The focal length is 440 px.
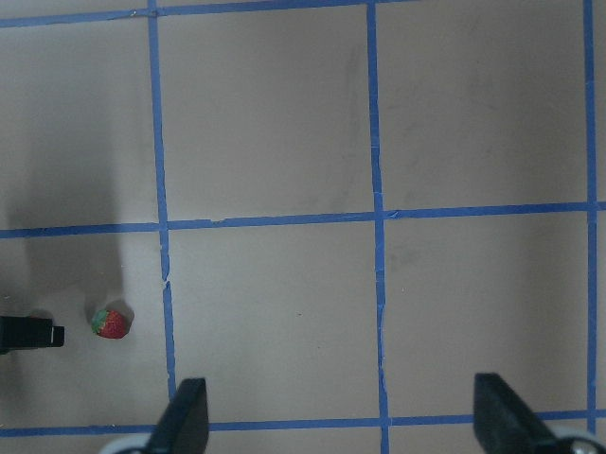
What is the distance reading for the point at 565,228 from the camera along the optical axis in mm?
485

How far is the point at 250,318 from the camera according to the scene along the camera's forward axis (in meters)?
0.50

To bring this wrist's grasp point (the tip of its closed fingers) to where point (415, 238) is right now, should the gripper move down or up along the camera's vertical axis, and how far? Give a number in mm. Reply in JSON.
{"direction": "up", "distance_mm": 46}

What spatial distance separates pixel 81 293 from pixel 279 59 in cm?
34.6

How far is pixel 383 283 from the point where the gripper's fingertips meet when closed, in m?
0.34

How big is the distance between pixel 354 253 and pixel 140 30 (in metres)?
0.34

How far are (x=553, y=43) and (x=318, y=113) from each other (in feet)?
0.87

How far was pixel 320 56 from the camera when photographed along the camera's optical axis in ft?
1.58

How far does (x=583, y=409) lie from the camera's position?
1.621 feet

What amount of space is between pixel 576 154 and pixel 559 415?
0.29 metres

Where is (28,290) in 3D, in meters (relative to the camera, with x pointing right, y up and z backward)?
(-0.316, -0.072, -0.502)

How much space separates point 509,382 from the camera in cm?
49.4

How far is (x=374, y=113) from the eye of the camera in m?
0.48

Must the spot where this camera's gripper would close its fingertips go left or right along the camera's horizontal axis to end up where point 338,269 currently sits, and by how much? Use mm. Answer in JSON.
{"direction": "right", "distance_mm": 26}

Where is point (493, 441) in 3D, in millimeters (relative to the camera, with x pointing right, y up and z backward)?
(56, -63, -130)

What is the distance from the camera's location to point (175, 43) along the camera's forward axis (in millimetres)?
484

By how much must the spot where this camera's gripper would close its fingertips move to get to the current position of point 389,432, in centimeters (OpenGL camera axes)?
(8.5, -17.6, -34.0)

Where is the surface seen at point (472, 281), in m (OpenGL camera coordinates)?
(0.188, -0.059, -0.490)

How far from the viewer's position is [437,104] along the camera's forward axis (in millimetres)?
481

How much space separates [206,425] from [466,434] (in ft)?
1.47

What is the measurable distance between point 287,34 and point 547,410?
51.3 cm

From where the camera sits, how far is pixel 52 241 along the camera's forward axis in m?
0.50
